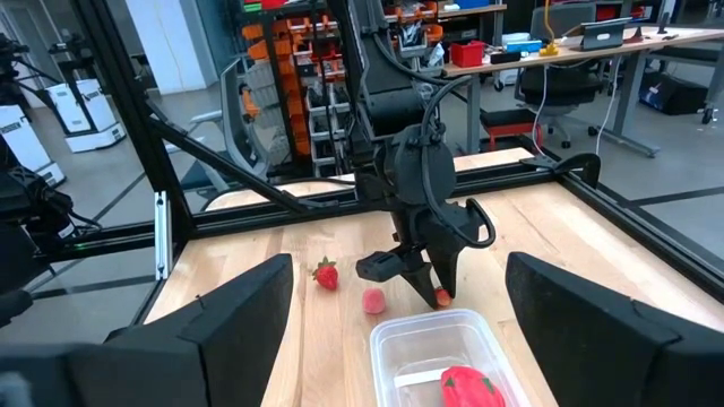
Swiping the red toy fruit at (471, 390) toward the gripper: right or left, from the camera's view?
a. right
b. left
b
Splitting the picture with one vertical line so the smooth red toy strawberry at (325, 275) and the red toy fruit at (471, 390) land on different sides, which side gets the red toy fruit at (471, 390): left or right?
a. right
b. left
a
If the camera were focused on the smooth red toy strawberry at (325, 275), would switching to the red toy fruit at (471, 390) mean focusing farther away?
a. no
b. yes
a
Would an on-camera flash light the smooth red toy strawberry at (325, 275) more strongly than the red toy fruit at (471, 390)?
a. no
b. yes
a
